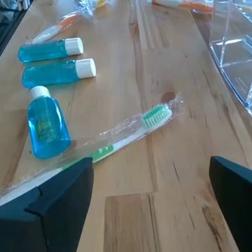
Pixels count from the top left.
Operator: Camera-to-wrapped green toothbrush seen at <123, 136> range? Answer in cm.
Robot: 21.9 centimeters
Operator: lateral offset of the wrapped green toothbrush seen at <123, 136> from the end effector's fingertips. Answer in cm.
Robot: 2.1 centimeters to the left
